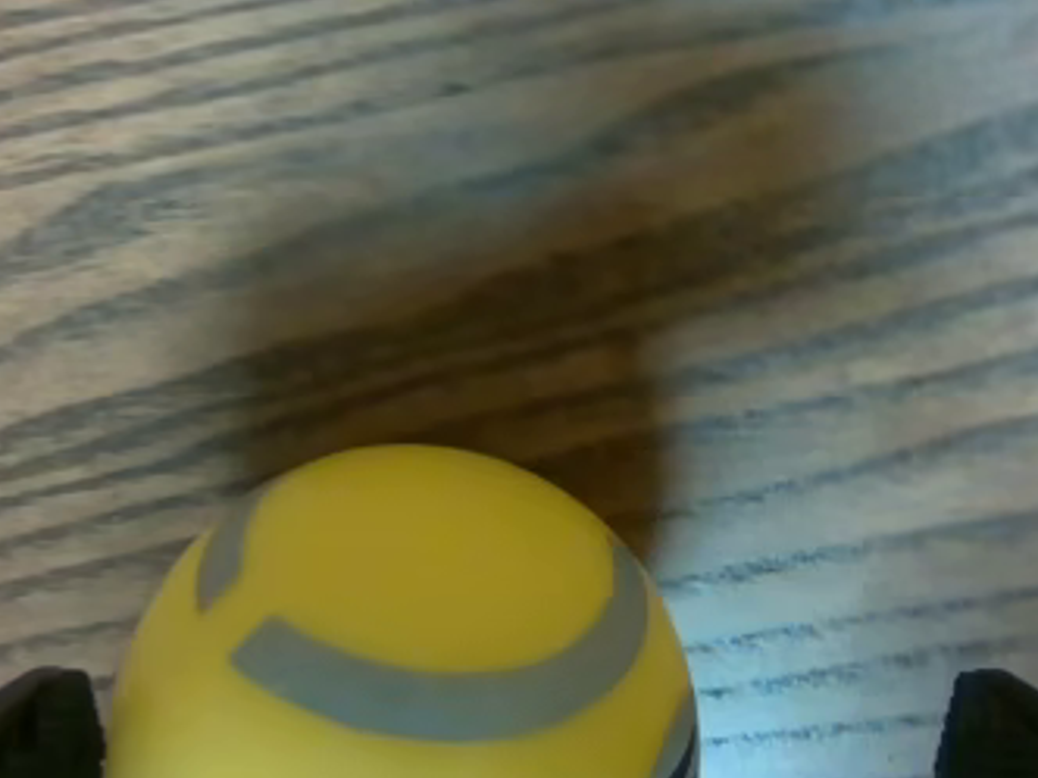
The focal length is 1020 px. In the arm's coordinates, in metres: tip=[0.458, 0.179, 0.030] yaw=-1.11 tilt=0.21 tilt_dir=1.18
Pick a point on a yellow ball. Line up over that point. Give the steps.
Yellow ball: at (404, 738)
Where the gripper would land: (501, 727)
Gap right in the picture ≈ -0.004 m
Gap up in the picture ≈ 0.009 m
Picture right, in the arm's axes = (cos(yaw), sin(yaw)) = (cos(-1.11), sin(-1.11)) = (0.445, -0.896)
Picture up, in the arm's axes = (-sin(yaw), cos(yaw)) = (0.896, 0.445)
Move = gap right * picture right + gap up * picture up = -0.004 * (0.445, -0.896) + 0.009 * (0.896, 0.445) = (0.006, 0.008) m
Goal = tip + move = (0.458, 0.179) + (0.006, 0.008) = (0.464, 0.187) m
Distance to move = sqrt(0.006^2 + 0.008^2) = 0.010 m
Lined up before the move (within 0.02 m)? 0.010 < 0.02, so yes
